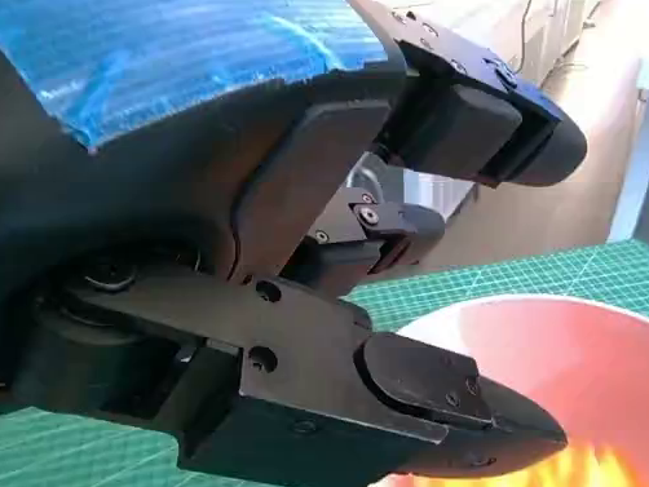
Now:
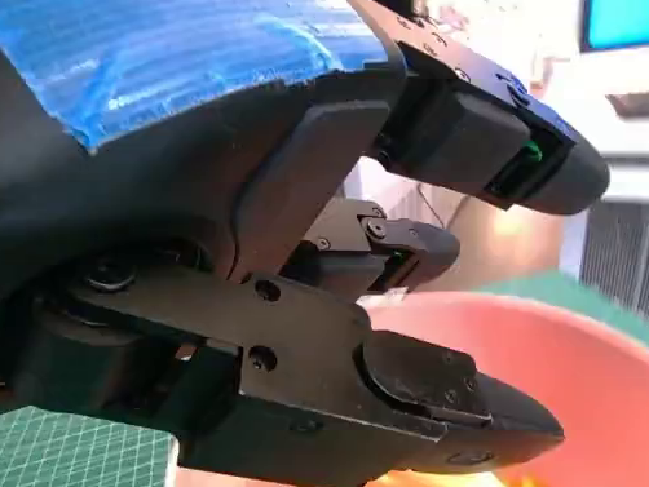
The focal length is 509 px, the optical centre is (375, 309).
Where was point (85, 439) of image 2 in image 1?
hidden
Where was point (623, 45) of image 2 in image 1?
out of view
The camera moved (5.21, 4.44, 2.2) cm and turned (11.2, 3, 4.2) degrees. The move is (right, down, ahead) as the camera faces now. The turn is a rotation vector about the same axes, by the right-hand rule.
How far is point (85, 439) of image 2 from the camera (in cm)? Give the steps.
Match in image 1: hidden, so can't triangulate
Estimated depth ~ 33.2 cm
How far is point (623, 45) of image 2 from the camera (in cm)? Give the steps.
Match in image 1: out of view, so can't triangulate
Estimated depth ~ 86.1 cm
